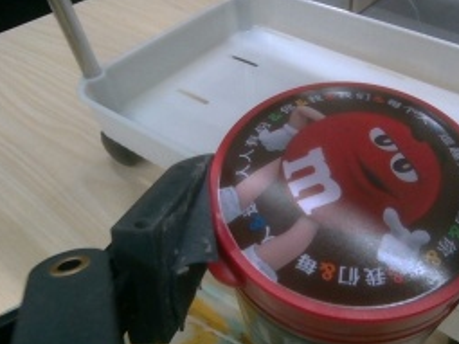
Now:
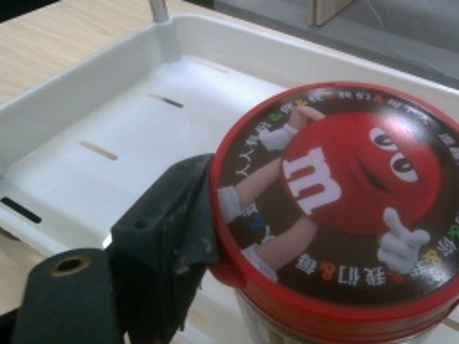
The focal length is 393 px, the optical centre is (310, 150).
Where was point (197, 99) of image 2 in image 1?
[268, 61]
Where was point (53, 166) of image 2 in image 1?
[158, 107]
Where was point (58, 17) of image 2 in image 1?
out of view
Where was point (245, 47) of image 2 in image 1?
[310, 18]
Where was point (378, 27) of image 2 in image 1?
[414, 17]
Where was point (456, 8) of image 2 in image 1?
out of view
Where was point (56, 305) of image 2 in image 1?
on the gripper
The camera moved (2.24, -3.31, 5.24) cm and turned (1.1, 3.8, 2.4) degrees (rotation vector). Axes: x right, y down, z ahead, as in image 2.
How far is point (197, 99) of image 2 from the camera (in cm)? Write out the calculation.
In image 1: (268, 61)
Lens distortion: small
Without the rotation = (268, 61) rotated by (-1.1, -3.8, -2.4) degrees = (238, 70)
Shift in x = 238 - 197 = 41 px
Pixels from centre = 238 - 310 = -72 px
Depth = (focal length * move right - pixels from centre * move ahead) / shift = (393 * 2.24 - (-72) * 5.24) / 41 = (880.32 - (-377.28)) / 41 = 1257.6 / 41 = 30.7 cm
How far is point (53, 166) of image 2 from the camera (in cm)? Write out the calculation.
In image 1: (158, 107)
Lens distortion: small
Without the rotation = (158, 107) rotated by (-1.1, -3.8, -2.4) degrees = (126, 121)
Shift in x = 126 - 53 = 73 px
Pixels from centre = 126 - 310 = -184 px
Depth = (focal length * move right - pixels from centre * move ahead) / shift = (393 * 2.24 - (-184) * 5.24) / 73 = (880.32 - (-964.16)) / 73 = 1844.48 / 73 = 25.3 cm
